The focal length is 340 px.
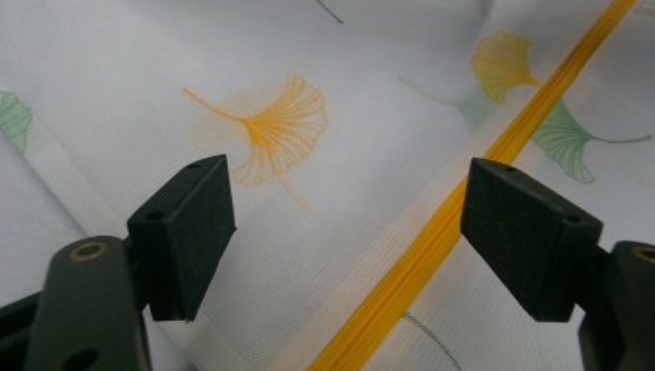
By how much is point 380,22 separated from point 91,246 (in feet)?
0.552

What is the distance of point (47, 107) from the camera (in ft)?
0.431

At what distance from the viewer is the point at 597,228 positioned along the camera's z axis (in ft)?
0.232

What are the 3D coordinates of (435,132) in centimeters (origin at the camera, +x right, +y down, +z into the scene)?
(4.8, -2.3, 15.2)

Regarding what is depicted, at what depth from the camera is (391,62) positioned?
0.552ft

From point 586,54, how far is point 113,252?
0.783 ft

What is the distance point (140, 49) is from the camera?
5.95 inches

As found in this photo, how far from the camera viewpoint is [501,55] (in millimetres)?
180

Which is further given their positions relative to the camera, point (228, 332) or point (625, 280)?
point (228, 332)

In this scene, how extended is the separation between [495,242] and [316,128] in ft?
0.273

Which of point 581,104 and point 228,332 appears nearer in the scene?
point 228,332

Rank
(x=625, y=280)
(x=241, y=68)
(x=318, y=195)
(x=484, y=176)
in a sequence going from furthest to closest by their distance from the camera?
1. (x=241, y=68)
2. (x=318, y=195)
3. (x=484, y=176)
4. (x=625, y=280)

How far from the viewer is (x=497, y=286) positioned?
0.123 m

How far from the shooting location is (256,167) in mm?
132

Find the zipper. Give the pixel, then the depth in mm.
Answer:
(431, 235), 129 mm

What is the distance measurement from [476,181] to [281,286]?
68 mm

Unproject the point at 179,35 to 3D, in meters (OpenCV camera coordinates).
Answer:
(-0.069, -0.070, 0.158)

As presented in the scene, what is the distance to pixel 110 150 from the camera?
12.7 cm
